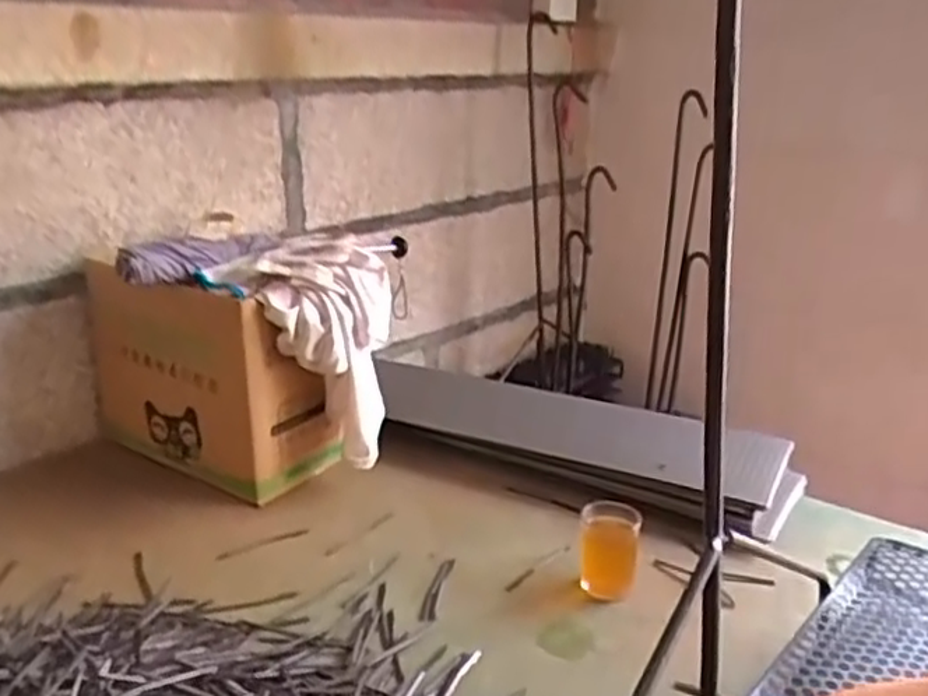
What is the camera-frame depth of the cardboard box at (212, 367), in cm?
103.0
